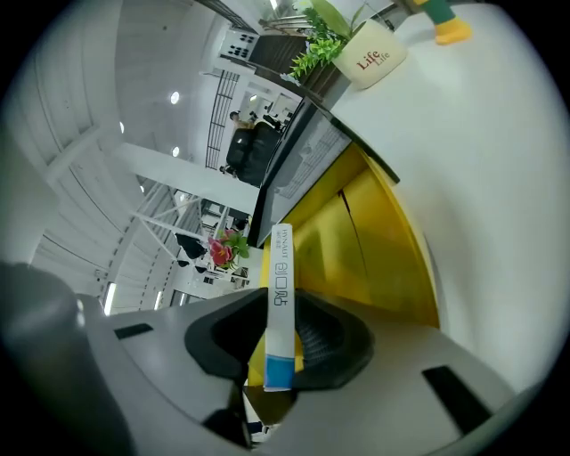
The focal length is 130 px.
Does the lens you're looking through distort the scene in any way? Yes, it's a wide fisheye view with curved lines and dark corners.
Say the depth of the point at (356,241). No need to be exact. 11 cm, roughly.
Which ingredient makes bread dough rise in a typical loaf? Yeast
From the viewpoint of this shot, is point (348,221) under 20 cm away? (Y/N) Y
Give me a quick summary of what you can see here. My dark gripper is holding a slim white box with a blue end beside a yellow compartment and a white surface, with a potted plant nearby and a bright, white-ceilinged room in the background.
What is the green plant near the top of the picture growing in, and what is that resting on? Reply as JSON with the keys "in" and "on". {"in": "a cream-colored pot with lettering on it", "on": "a white surface"}
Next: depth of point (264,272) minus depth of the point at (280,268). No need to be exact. My estimate is 8 cm.
